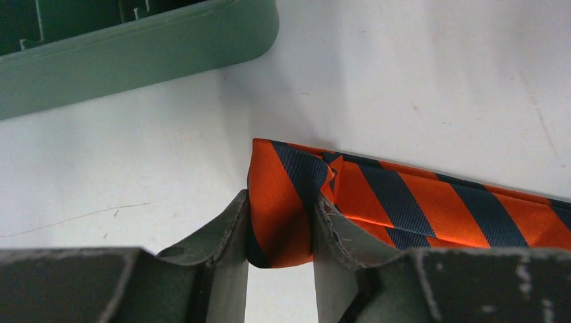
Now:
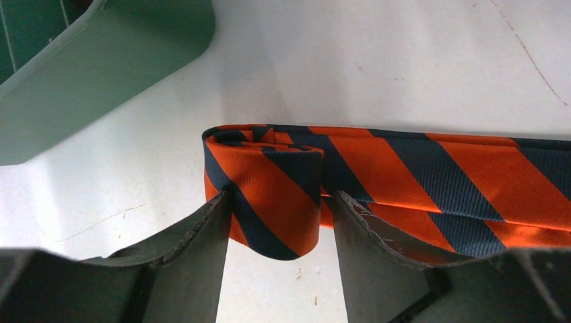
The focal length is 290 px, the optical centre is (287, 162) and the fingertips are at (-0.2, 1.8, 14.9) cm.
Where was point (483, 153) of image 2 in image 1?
[526, 207]
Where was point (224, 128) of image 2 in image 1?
[293, 146]
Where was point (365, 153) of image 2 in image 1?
[432, 193]
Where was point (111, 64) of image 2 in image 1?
[178, 49]
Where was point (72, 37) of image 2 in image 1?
[184, 18]
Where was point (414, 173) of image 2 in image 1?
[474, 215]
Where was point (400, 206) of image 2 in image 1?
[456, 242]
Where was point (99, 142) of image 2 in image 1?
[93, 125]
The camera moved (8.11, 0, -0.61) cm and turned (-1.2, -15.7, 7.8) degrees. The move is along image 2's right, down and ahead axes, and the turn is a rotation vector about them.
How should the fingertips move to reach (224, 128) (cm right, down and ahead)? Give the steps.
Match in image 1: (293, 146)
Lens distortion: small
With the camera's turn undone = (293, 146) rotated by (1.2, 15.7, -7.8) degrees = (372, 133)
Shift in x = 372 − 224 = 148 px
Pixels from centre = 372 − 287 = 85 px
Depth = (focal length × move right − pixels from centre × move ahead) ÷ shift = (290 × 8.11 − 85 × (-0.61)) ÷ 148 = (2351.9 − (-51.85)) ÷ 148 = 2403.75 ÷ 148 = 16.2 cm
Right of the camera = (x − centre x) × depth ÷ focal length = (224 − 287) × 16.2 ÷ 290 = -3.5 cm
Down from the camera = (y − centre y) × depth ÷ focal length = (128 − 162) × 16.2 ÷ 290 = -1.9 cm
From the fingertips = (right, down, depth) − fingertips = (-3.5, -1.9, 16.2) − (-0.2, 1.8, 14.9) = (-3.3, -3.7, 1.3) cm
If I closed now, would that point be between the fingertips? no
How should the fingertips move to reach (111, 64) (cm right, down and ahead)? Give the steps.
Match in image 1: (178, 49)
Lens distortion: small
With the camera's turn undone = (178, 49) rotated by (1.2, 15.7, -7.8) degrees = (248, 60)
Shift in x = 248 − 111 = 137 px
Pixels from centre = 248 − 287 = -39 px
Depth = (focal length × move right − pixels from centre × move ahead) ÷ shift = (290 × 8.11 − (-39) × (-0.61)) ÷ 137 = (2351.9 − 23.79) ÷ 137 = 2328.11 ÷ 137 = 17.0 cm
Right of the camera = (x − centre x) × depth ÷ focal length = (111 − 287) × 17.0 ÷ 290 = -10.3 cm
Down from the camera = (y − centre y) × depth ÷ focal length = (64 − 162) × 17.0 ÷ 290 = -5.7 cm
From the fingertips = (right, down, depth) − fingertips = (-10.3, -5.7, 17.0) − (-0.2, 1.8, 14.9) = (-10.1, -7.5, 2.1) cm
If I closed now, would that point be between the fingertips? no
